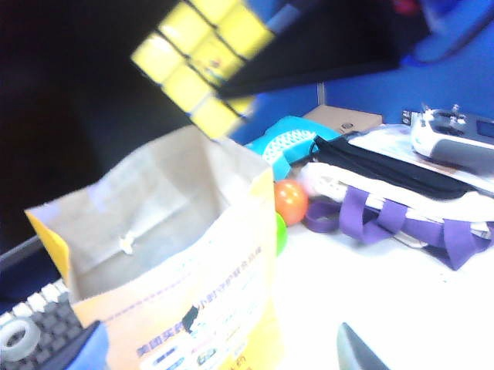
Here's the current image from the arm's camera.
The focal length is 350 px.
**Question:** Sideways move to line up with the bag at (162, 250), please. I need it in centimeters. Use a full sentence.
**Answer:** The TCP must translate sideways to align with the bag at (162, 250), by 7.2 centimeters left.

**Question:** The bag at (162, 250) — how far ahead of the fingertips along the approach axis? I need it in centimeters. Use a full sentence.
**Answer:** Projected onto the approach axis, the distance from the fingertips to the bag at (162, 250) comes to 17.5 centimeters.

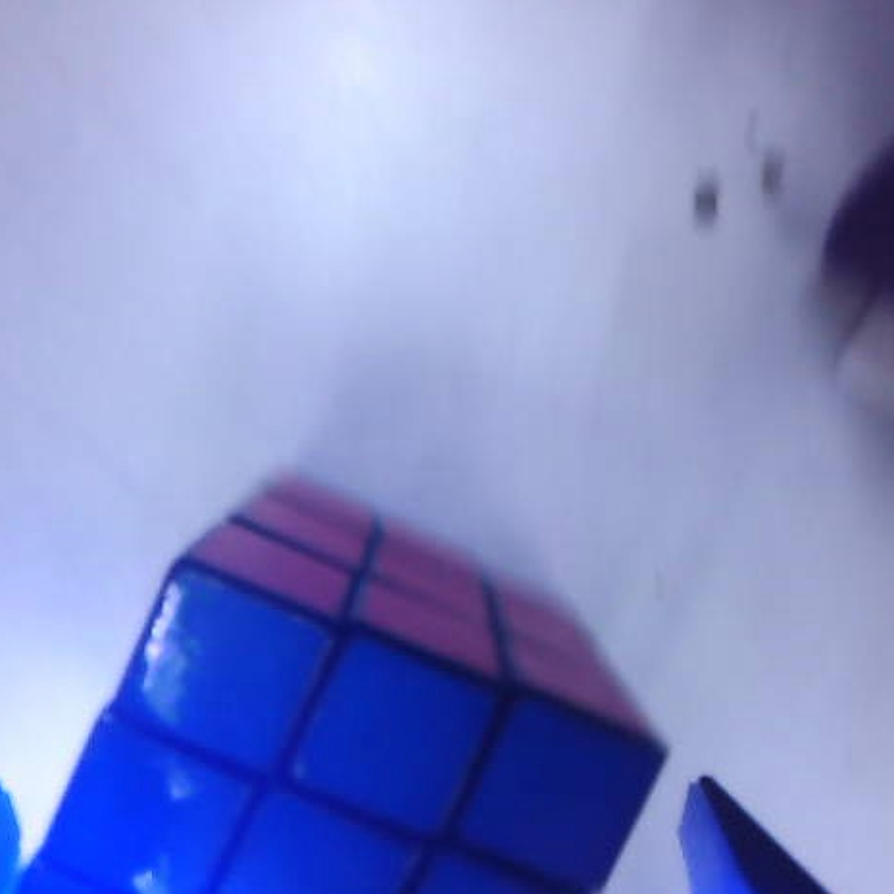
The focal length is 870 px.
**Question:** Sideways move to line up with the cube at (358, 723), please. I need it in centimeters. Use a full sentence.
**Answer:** The TCP must translate sideways to align with the cube at (358, 723), by 0.1 centimeters right.

